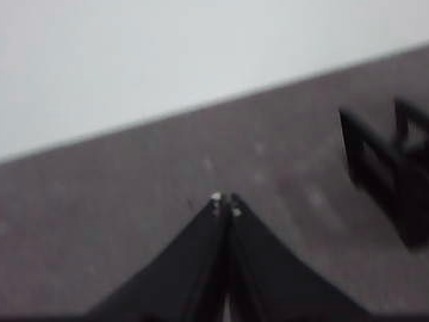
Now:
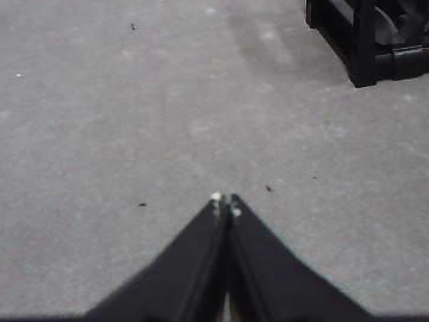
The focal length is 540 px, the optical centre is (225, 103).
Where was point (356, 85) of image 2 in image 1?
[409, 246]
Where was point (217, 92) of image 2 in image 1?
hidden
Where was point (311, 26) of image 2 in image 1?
[356, 186]
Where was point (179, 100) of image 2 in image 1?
hidden
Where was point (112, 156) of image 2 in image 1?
out of view
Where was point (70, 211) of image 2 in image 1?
out of view
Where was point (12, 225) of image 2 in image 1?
out of view
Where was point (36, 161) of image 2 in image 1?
out of view
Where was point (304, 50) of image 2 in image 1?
[352, 213]
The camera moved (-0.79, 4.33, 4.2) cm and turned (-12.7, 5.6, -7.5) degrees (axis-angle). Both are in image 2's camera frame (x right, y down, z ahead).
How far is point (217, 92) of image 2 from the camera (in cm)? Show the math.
In image 1: hidden, so can't triangulate
Estimated depth ≈ 40.2 cm
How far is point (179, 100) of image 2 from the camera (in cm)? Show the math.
In image 1: hidden, so can't triangulate
Estimated depth ≈ 39.6 cm
